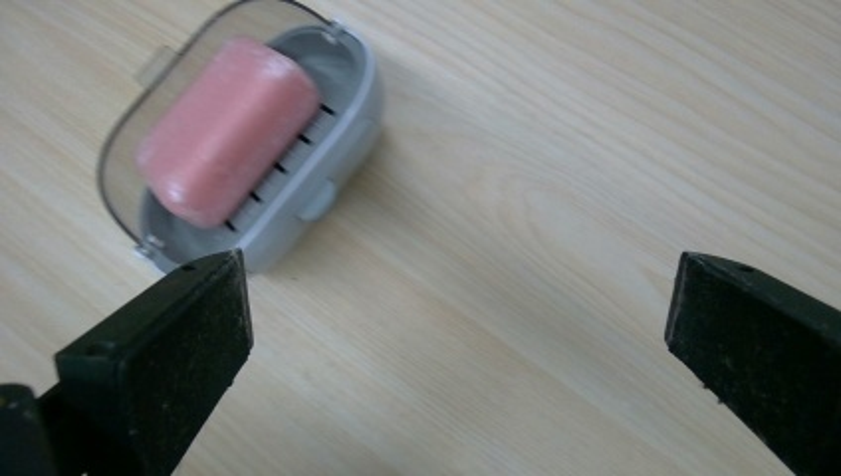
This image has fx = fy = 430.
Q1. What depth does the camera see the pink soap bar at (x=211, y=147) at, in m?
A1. 0.176 meters

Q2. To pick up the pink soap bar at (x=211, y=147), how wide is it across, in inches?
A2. 1.8 inches

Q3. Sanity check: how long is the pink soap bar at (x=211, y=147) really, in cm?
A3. 8.1 centimeters

